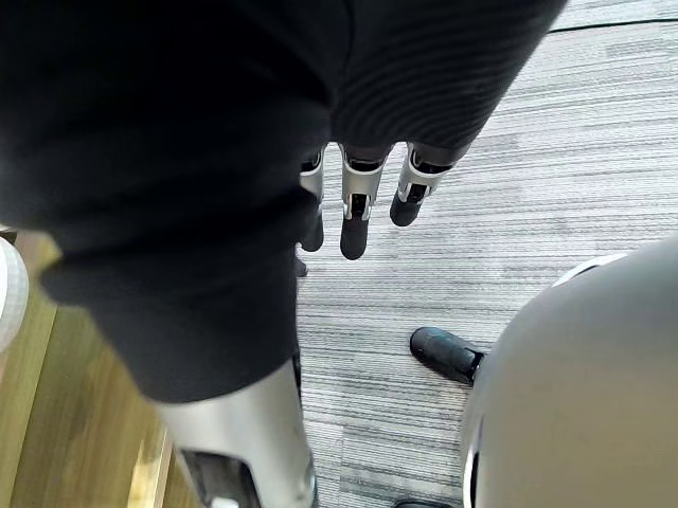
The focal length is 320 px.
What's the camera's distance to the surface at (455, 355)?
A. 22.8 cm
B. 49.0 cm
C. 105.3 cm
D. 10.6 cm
B
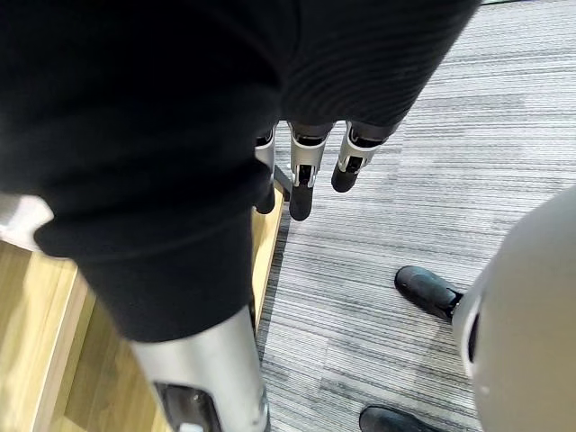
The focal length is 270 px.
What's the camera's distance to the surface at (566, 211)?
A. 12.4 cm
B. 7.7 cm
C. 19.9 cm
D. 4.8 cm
A
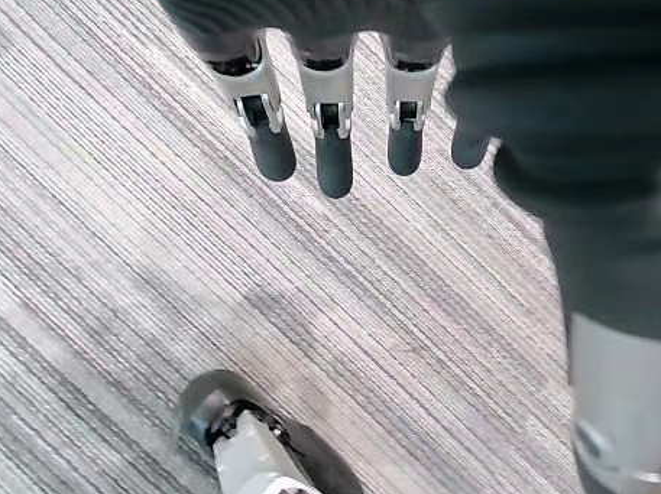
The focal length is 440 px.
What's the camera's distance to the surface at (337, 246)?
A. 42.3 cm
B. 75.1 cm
A
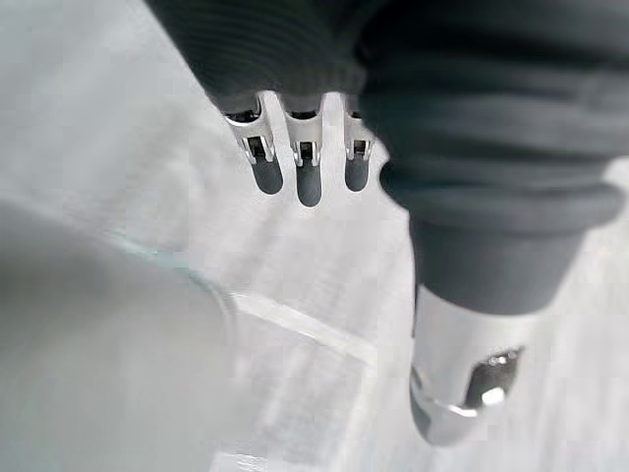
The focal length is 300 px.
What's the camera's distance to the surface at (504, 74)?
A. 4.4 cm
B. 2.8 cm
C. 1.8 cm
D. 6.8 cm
A
